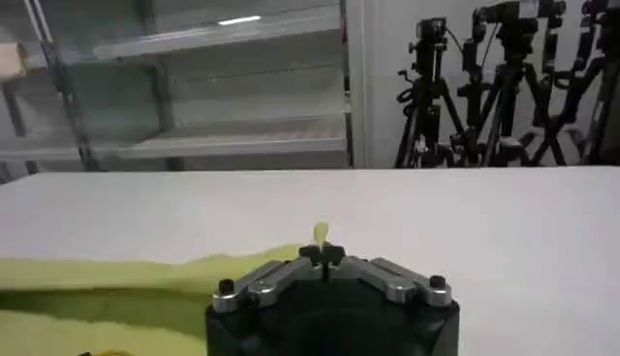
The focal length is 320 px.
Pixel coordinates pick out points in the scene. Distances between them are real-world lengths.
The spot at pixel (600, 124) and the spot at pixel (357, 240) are 984mm apart.
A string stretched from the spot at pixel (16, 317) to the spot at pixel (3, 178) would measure 2144mm.
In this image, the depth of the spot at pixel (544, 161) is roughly 1220mm.
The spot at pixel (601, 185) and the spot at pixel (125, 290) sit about 594mm from each other.
